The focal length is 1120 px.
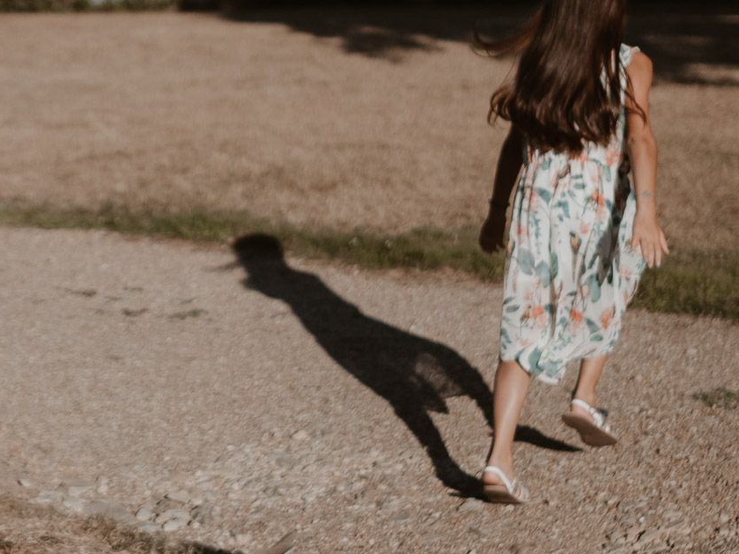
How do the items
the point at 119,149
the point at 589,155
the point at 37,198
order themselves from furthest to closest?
1. the point at 119,149
2. the point at 37,198
3. the point at 589,155

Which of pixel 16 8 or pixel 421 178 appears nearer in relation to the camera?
pixel 421 178

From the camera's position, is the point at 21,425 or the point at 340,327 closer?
the point at 21,425

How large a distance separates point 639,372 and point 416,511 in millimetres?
1883

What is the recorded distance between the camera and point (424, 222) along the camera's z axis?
29.2 ft

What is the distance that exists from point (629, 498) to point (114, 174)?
7.18 metres

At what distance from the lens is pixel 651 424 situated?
5.10 m

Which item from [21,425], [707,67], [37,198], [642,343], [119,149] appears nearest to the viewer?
[21,425]

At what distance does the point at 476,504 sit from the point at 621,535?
1.77 feet

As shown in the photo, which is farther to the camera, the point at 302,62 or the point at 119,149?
the point at 302,62

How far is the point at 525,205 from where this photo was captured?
13.9 feet

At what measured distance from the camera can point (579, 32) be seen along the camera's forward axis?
13.3 ft

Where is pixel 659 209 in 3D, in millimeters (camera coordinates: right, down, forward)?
(2299, -542, 9507)

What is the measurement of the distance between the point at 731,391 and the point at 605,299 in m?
1.37

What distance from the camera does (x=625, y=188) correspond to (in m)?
4.48

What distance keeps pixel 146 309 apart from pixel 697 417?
127 inches

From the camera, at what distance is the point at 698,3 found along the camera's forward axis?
93.2 feet

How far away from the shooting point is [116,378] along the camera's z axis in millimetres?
5641

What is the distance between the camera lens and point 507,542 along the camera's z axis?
4047mm

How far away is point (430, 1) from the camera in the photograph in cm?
2836

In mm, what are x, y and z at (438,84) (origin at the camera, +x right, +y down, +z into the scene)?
(944, -2767, 16492)

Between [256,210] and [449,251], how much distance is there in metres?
2.05

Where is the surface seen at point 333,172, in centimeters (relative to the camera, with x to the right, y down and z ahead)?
(-36, -100, 1081)
